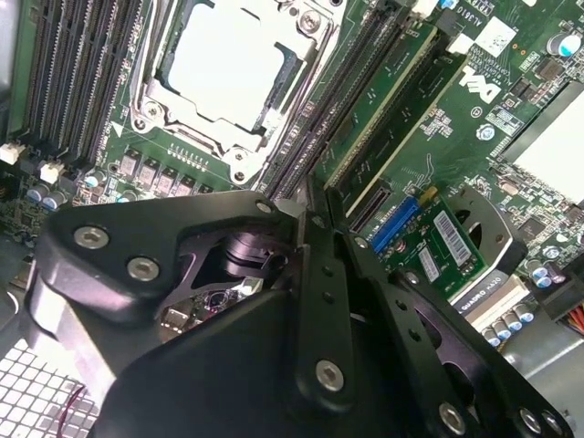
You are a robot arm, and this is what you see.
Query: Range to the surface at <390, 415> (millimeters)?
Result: It's roughly 70 millimeters from the lens.
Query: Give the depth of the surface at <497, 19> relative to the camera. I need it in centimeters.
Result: Somewhere near 14.9 centimeters.
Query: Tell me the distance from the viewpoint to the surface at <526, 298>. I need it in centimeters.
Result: 22.2 centimeters or so.
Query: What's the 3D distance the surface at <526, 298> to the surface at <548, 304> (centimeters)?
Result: It comes to 1.4 centimeters.
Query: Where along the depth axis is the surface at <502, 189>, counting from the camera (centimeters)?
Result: Depth: 18.8 centimeters.
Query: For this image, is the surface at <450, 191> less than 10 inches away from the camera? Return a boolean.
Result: True
